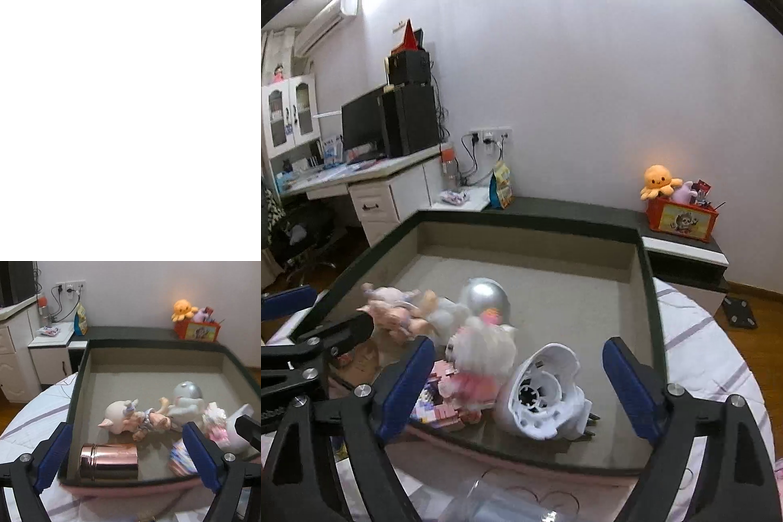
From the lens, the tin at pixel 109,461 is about 129 millimetres away.
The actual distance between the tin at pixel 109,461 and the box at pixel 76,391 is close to 95 millimetres.
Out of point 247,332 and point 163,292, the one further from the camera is point 247,332.
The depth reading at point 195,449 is 90 millimetres.
